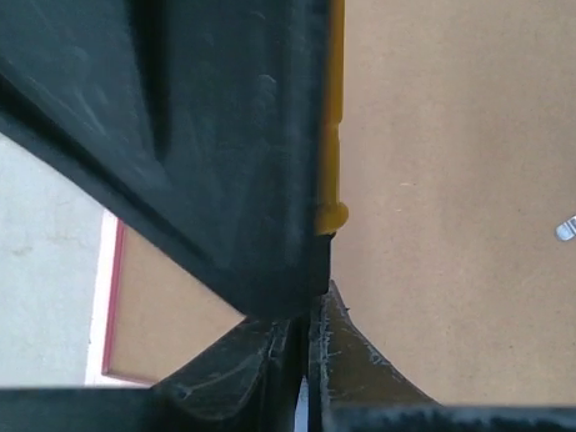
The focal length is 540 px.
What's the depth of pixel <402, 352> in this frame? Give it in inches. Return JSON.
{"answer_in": 11.2}

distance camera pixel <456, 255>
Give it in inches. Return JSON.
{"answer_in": 10.9}

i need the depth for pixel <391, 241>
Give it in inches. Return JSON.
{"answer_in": 11.6}

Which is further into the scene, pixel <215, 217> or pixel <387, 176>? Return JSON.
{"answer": "pixel <387, 176>"}

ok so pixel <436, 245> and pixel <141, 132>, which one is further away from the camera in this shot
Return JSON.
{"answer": "pixel <436, 245>"}

